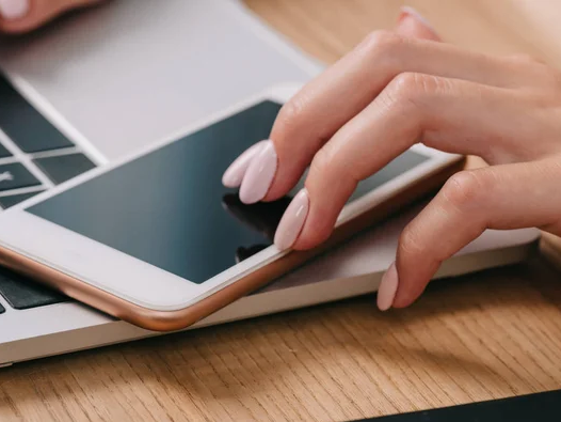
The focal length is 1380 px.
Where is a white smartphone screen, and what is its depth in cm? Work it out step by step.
Location: (187, 201)
Endpoints: (27, 211), (423, 156)
Size in the image = √((423 - 27)² + (211 - 156)²) = 400 px
Real size ≈ 10.7 cm
Distance from the camera = focal length × real size / size in the image = 1380 × 10.7 / 400 = 36.9 cm
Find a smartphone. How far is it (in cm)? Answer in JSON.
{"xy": [181, 221], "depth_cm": 36.1}
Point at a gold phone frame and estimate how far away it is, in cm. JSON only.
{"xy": [224, 294], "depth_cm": 33.6}
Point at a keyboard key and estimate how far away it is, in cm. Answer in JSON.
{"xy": [17, 286], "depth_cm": 34.1}
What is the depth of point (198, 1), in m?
0.486
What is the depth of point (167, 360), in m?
0.339
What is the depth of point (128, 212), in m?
0.364
